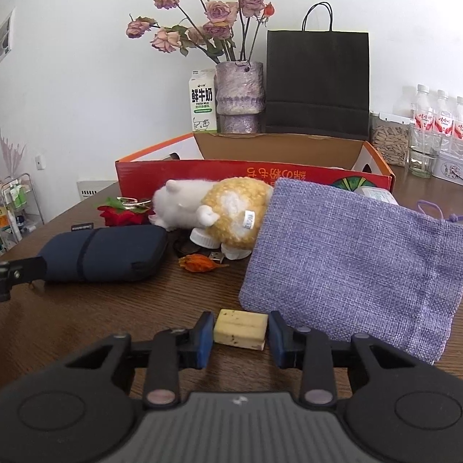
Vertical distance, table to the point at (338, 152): 0.047 meters
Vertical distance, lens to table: 0.140 meters
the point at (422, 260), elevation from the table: 0.056 meters
